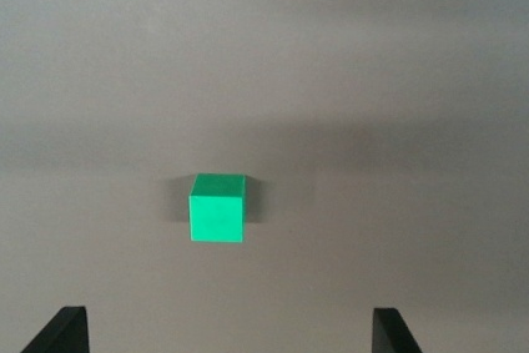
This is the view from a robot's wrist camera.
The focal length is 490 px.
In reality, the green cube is 1.4 inches wide.
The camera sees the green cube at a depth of 12.2 inches.
